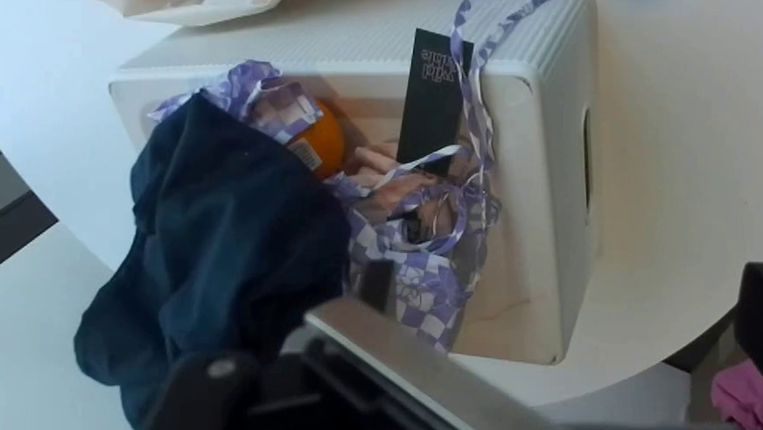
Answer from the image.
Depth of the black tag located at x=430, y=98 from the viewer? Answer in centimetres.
41.9 centimetres
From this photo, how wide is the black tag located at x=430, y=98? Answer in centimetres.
3.8 centimetres
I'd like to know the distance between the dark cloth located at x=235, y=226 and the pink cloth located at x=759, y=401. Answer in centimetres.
119.9 centimetres
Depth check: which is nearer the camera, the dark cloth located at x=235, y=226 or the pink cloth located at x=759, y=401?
the dark cloth
